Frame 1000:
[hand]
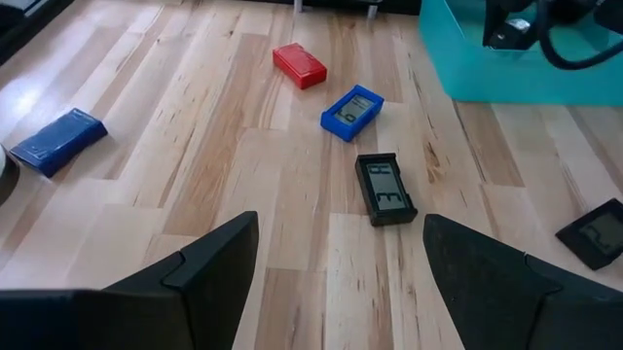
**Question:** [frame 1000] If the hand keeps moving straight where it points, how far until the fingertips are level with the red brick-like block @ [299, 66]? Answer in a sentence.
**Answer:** Depth-wise, along the approach, the red brick-like block @ [299, 66] lies in front of the fingers by 27.0 cm.

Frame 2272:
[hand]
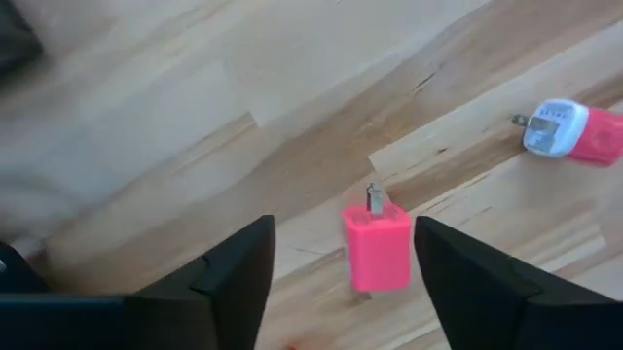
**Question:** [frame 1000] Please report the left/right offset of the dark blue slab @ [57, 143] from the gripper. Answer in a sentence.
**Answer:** Relative to the jaws, the side-to-side position of the dark blue slab @ [57, 143] is 22.5 cm to the left.

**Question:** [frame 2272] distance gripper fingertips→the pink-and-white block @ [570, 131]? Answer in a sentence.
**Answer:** The pink-and-white block @ [570, 131] sits 14.0 cm from the gripper's fingertips.

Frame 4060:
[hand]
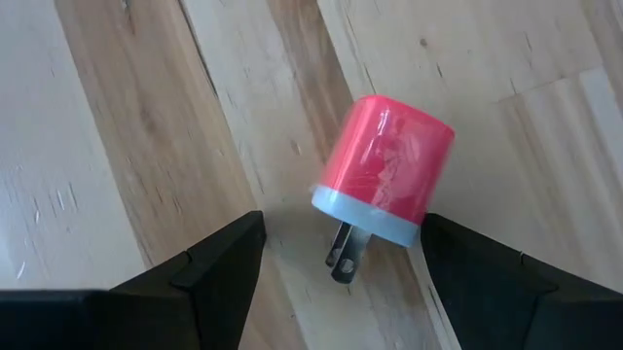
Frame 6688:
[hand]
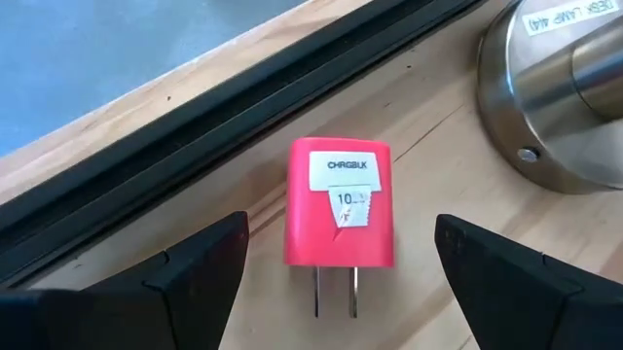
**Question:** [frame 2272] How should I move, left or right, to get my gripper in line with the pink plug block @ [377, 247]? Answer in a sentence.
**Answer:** For alignment with the pink plug block @ [377, 247], the direction of travel is right.

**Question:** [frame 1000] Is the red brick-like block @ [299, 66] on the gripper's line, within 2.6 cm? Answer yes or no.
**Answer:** No

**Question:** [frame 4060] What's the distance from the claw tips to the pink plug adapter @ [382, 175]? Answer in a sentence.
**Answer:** The gap from the gripper tips to the pink plug adapter @ [382, 175] is around 4.3 cm.

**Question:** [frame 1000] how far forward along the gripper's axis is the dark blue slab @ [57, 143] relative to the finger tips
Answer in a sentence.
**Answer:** Projected onto the approach axis, the distance from the fingertips to the dark blue slab @ [57, 143] comes to 15.8 cm.

